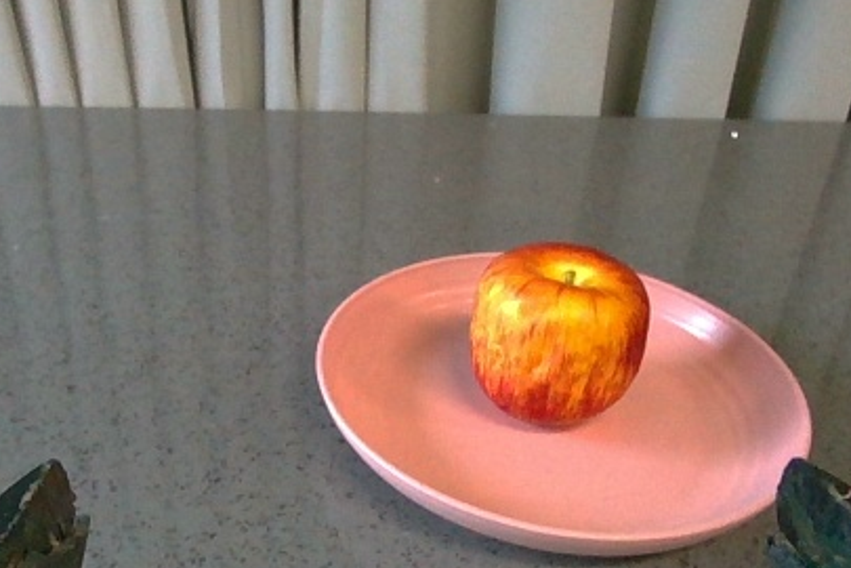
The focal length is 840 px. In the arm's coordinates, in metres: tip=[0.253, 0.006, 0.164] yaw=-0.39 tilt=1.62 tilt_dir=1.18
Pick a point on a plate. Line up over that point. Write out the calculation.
Plate: at (673, 484)
Spot straight below the gripper: below the picture
Offset right in the picture ≈ 0.123 m
Offset up in the picture ≈ 0.166 m
Picture right, in the arm's axes = (cos(yaw), sin(yaw)) = (cos(-0.39), sin(-0.39)) = (0.925, -0.380)
Picture up, in the arm's axes = (-sin(yaw), cos(yaw)) = (0.380, 0.925)
Move = offset right · picture right + offset up · picture up = 0.123 · (0.925, -0.380) + 0.166 · (0.380, 0.925) = (0.177, 0.107) m
Goal = tip + move = (0.253, 0.006) + (0.177, 0.107) = (0.430, 0.113) m
Length of the move = √(0.177² + 0.107²) = 0.207 m
Lined up before the move (within 0.02 m)? 0.207 ≥ 0.02, so no
